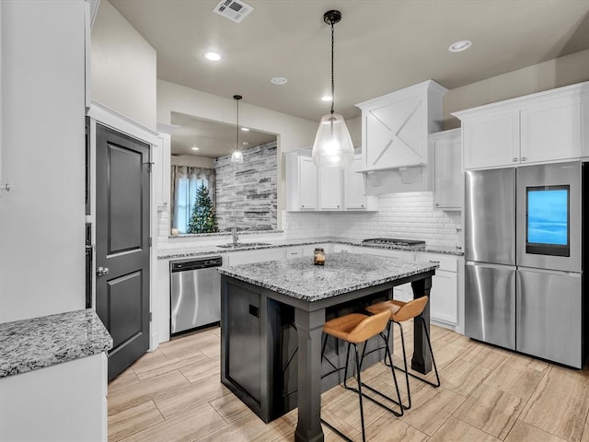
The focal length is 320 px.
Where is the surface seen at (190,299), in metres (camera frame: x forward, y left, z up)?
(3.56, 1.14, -0.87)

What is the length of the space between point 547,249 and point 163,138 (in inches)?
156

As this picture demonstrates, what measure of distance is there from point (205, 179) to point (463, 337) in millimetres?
7016

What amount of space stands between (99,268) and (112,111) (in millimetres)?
1207

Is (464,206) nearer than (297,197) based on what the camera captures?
Yes

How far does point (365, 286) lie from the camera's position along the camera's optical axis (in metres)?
2.04

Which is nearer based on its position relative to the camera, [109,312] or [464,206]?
[109,312]

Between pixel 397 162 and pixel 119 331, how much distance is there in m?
3.61

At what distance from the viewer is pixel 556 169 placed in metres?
2.84

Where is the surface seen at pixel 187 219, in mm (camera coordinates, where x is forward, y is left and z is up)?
(8461, 2804, 36)

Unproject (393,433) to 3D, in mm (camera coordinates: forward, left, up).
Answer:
(1979, -605, -1297)

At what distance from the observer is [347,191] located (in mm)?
5184

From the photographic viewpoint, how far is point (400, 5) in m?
2.57

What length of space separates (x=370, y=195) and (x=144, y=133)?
3200mm

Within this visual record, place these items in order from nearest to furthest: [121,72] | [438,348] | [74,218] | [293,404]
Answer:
[74,218] < [293,404] < [121,72] < [438,348]

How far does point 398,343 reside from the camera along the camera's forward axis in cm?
332

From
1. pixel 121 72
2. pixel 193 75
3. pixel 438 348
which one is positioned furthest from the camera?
pixel 193 75

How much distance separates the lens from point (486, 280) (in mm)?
3262

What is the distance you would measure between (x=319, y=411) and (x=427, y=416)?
2.62 ft

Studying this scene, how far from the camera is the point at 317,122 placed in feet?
19.0

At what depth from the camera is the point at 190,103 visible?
13.8ft

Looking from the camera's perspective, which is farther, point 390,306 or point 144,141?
point 144,141

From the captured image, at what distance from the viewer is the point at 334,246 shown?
5.29 m
